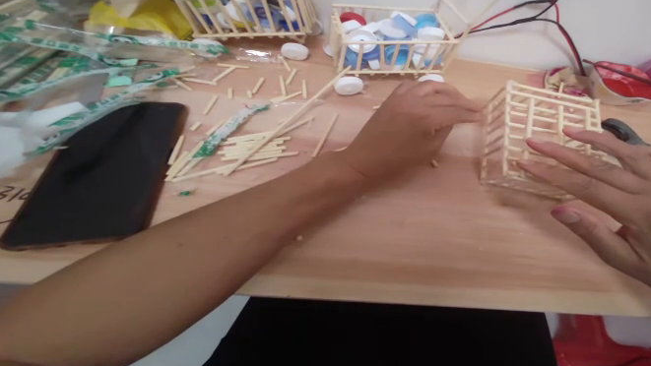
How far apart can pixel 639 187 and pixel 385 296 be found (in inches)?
8.12

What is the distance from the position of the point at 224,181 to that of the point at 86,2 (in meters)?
0.346

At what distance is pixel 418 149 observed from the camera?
247 millimetres

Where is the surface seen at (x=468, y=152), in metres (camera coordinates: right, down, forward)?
(0.153, -0.039, 0.317)

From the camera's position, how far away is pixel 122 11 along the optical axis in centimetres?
32.3

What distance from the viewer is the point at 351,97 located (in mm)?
354

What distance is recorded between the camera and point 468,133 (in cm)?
33.1

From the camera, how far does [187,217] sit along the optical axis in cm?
24.7

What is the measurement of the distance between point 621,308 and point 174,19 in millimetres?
578

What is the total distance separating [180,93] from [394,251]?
30.1 cm

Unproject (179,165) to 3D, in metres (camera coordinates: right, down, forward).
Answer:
(-0.123, -0.025, 0.322)

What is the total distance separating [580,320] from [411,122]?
0.945 m

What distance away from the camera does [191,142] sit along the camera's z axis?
1.099 feet

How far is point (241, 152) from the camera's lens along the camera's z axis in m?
0.321

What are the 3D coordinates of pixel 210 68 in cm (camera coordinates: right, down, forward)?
(-13.0, -17.2, 36.9)

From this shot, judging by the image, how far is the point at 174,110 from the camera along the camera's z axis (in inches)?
13.63

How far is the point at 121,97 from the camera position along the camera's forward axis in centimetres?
33.0

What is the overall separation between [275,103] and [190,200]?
0.145 metres
